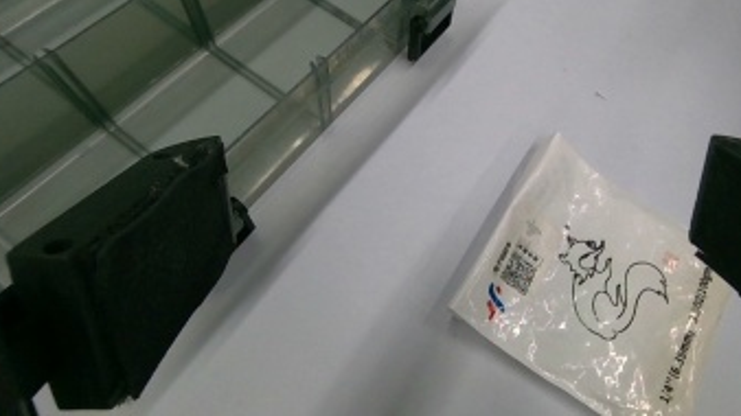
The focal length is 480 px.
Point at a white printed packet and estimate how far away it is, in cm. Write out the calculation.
Position in the image: (590, 294)
Opposite edges: (500, 219), (698, 368)
Apparent size = √((698 − 500)² + (368 − 219)²) = 248 px
Actual size ≈ 7.9 cm
Depth = focal length × actual size / apparent size = 480 × 7.9 / 248 = 15.3 cm
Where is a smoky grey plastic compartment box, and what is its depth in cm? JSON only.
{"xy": [187, 14], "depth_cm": 17.4}
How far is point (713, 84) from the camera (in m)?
0.222
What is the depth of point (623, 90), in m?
0.213
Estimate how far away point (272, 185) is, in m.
0.171
